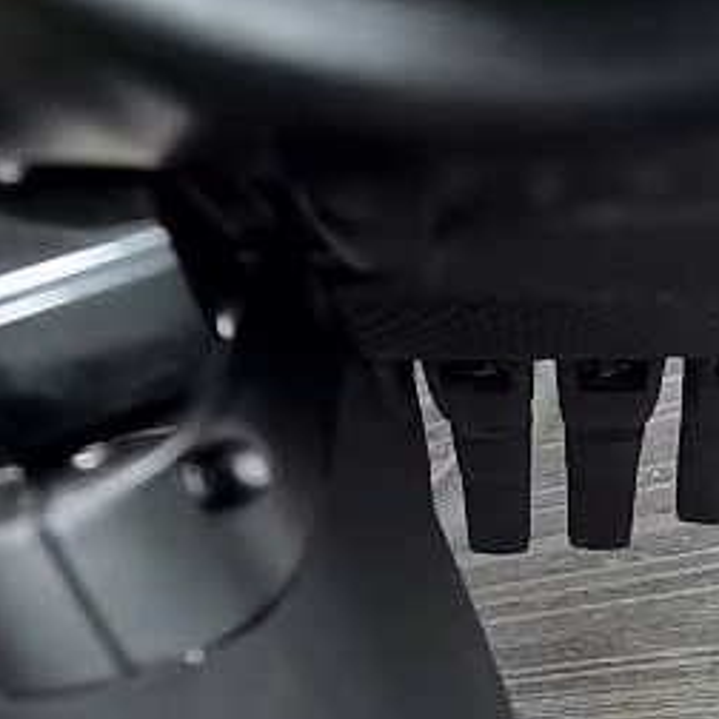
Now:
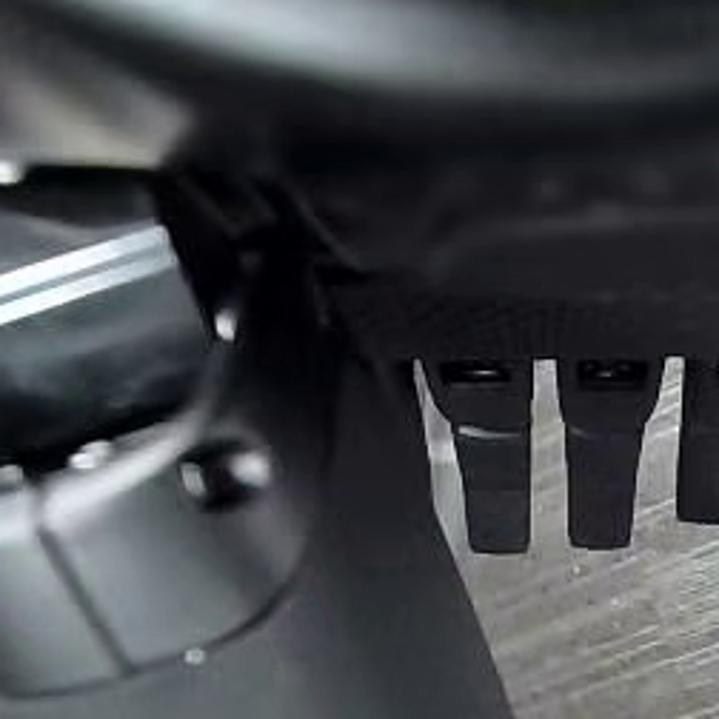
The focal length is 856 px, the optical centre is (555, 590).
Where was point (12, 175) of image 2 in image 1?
on the gripper
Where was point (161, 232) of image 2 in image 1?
on the gripper
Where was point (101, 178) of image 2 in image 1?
on the gripper
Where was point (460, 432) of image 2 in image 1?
on the gripper
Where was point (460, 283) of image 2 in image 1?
on the gripper
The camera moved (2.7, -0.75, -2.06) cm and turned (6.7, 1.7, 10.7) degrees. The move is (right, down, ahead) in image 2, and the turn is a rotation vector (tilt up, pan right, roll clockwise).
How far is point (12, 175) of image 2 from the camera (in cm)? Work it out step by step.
Same point in image 1: it moves with the camera, so can't triangulate
Depth by eye ~ 4.9 cm
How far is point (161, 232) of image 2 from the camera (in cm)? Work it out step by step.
Same point in image 1: it moves with the camera, so can't triangulate
Depth by eye ~ 4.9 cm
